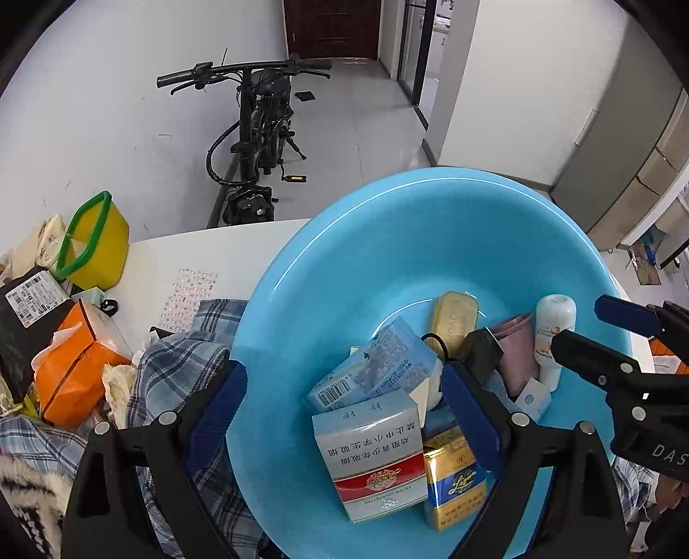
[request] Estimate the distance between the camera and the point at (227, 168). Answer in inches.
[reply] 48.2 inches
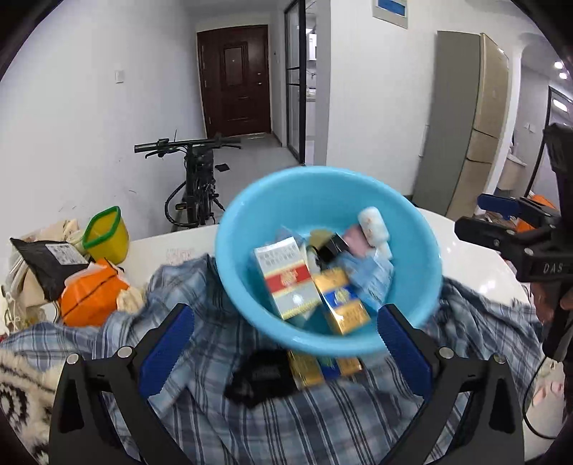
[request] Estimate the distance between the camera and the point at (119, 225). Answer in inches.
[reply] 14.4 inches
